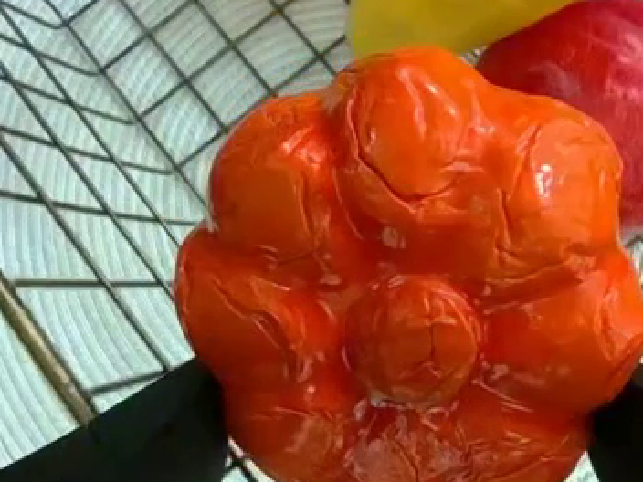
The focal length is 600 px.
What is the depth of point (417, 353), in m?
0.077
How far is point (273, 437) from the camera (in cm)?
8.5
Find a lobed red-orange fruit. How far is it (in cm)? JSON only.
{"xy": [411, 293], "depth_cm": 7.7}
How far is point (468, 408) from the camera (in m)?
0.083
